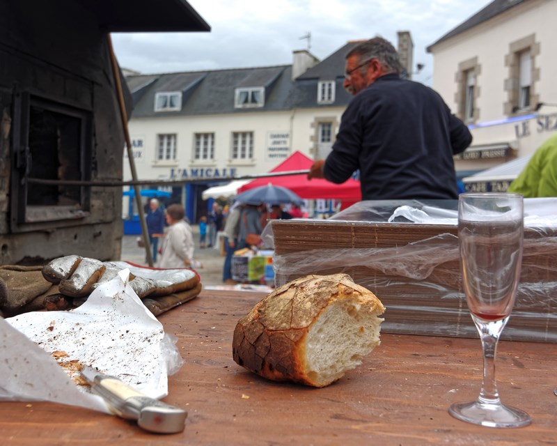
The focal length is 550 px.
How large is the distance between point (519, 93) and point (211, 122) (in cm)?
1788

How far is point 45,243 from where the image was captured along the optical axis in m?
3.77

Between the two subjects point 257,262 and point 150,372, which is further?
point 257,262

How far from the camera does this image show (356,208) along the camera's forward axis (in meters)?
2.09

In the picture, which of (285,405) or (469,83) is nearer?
(285,405)

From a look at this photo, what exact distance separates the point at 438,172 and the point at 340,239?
1265 millimetres

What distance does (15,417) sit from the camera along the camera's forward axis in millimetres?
906

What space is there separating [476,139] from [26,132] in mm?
15197

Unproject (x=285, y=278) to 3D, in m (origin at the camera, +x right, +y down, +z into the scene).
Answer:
(0.02, 0.18, 1.78)

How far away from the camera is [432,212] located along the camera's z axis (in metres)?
1.92

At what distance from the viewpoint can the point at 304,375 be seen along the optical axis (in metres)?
1.10

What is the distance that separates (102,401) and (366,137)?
6.98 ft

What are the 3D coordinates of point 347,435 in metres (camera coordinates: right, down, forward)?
(0.11, 0.34, 0.88)

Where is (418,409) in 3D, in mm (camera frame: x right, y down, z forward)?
(258, 343, 1003)

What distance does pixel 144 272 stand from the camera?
207 centimetres

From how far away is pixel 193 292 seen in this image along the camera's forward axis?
83.4 inches

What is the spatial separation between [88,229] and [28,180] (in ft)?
3.45

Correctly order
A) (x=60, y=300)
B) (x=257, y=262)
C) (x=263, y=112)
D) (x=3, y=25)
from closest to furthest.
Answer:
(x=60, y=300), (x=3, y=25), (x=257, y=262), (x=263, y=112)

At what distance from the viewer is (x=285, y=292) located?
4.09 ft

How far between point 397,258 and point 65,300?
986 millimetres

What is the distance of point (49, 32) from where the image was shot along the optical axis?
364cm

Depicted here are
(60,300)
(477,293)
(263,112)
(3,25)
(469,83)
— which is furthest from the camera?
(263,112)

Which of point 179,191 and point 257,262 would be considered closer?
point 257,262
